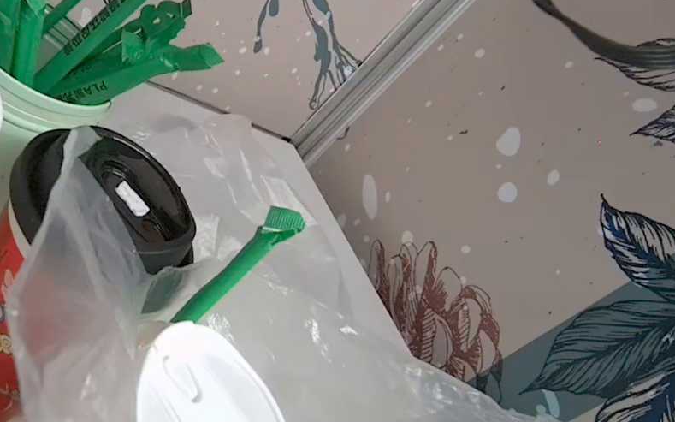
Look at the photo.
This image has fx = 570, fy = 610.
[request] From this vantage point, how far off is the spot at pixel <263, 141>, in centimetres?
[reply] 87.3 cm
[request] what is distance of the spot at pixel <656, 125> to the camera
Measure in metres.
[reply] 0.752 m
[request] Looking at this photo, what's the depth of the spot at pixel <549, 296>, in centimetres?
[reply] 78.4 cm
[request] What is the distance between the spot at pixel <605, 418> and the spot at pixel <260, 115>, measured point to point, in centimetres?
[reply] 56.4 cm
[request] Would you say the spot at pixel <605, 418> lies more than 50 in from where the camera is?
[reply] No
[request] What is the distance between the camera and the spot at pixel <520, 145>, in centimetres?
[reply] 83.3 cm
